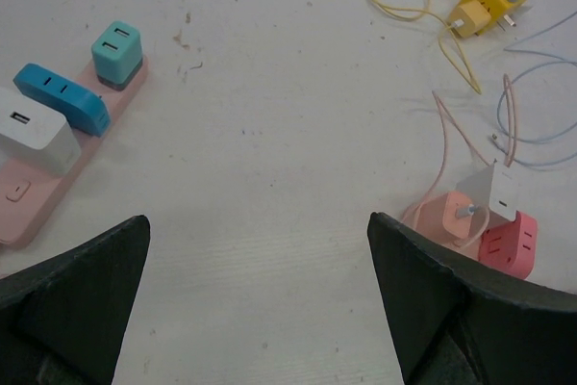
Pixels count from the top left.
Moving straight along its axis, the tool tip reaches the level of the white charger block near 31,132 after 4.0 in.
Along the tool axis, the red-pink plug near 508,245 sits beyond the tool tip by 3.2 in.
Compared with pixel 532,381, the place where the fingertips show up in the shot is higher.
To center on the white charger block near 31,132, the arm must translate left.
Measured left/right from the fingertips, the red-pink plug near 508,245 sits 8.4 in right.
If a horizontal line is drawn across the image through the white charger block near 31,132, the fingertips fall below it.
